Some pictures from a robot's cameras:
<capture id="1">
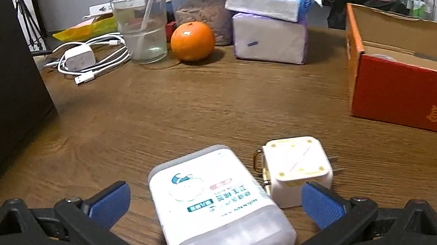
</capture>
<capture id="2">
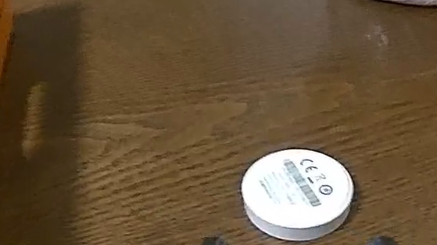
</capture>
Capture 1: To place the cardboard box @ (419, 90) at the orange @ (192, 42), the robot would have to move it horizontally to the left in the image.
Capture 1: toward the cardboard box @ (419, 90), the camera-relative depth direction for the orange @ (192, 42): closer
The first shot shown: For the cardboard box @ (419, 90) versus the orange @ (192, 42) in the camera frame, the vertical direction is down.
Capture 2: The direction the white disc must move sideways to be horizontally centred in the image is left.
